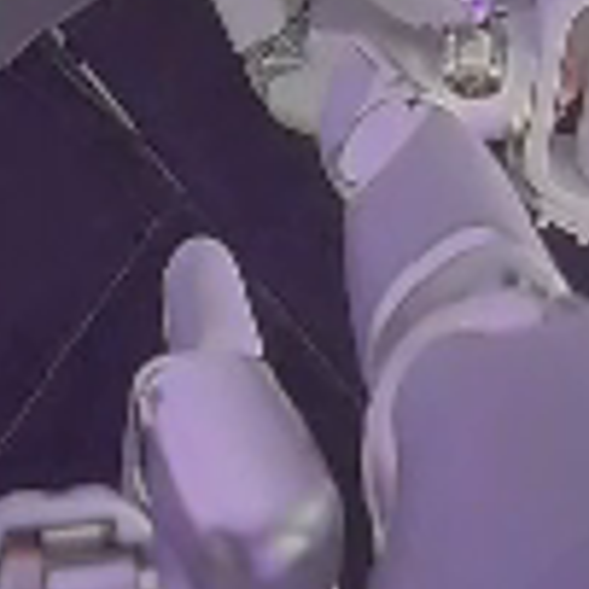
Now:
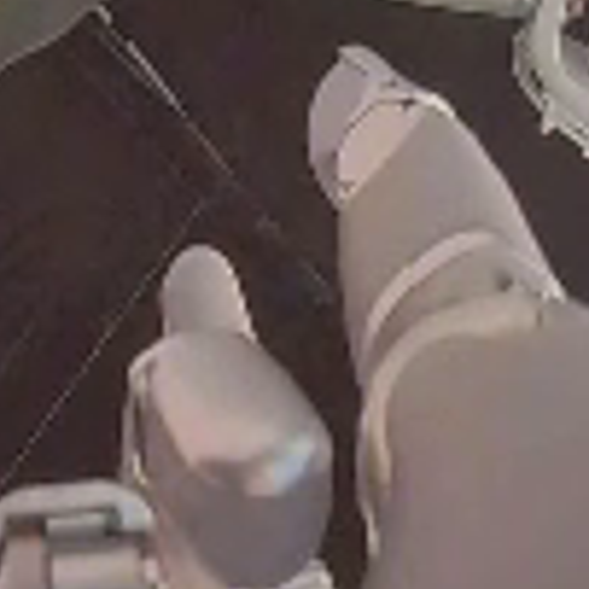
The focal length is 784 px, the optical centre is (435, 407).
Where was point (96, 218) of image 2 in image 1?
[49, 240]
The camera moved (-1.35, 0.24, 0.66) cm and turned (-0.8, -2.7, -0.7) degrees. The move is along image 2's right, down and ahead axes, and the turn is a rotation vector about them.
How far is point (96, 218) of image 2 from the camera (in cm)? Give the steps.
Match in image 1: (49, 240)
Lens distortion: too large to triangulate
Depth ≈ 90.7 cm
